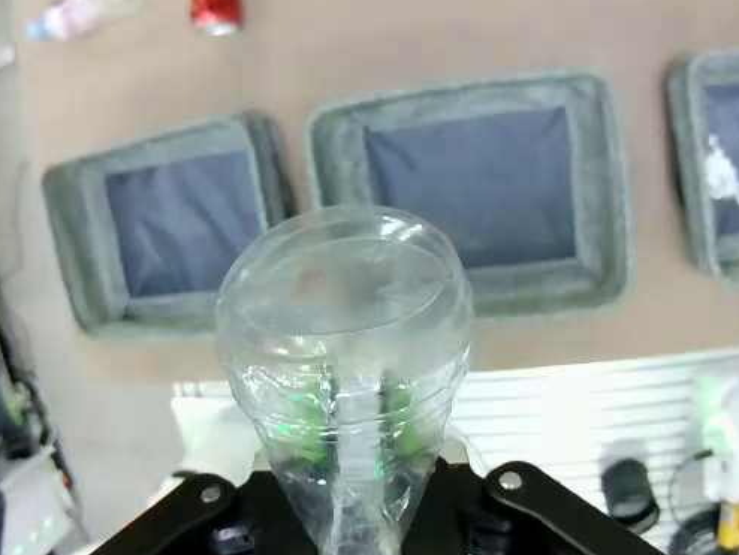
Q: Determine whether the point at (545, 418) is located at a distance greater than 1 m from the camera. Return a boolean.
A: False
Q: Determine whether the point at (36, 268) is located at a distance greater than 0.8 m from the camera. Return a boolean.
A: True
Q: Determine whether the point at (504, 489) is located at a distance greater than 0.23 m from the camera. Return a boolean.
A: False
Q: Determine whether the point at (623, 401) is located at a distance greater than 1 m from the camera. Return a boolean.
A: False
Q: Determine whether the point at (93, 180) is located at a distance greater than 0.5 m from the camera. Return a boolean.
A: True
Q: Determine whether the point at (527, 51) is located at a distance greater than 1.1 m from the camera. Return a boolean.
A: False
